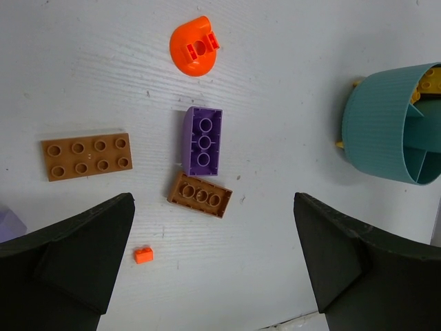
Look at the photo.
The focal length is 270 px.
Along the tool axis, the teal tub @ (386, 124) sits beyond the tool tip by 14.9 cm.
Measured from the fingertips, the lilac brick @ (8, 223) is 14.6 cm away.
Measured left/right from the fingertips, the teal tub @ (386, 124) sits 19.3 cm right.
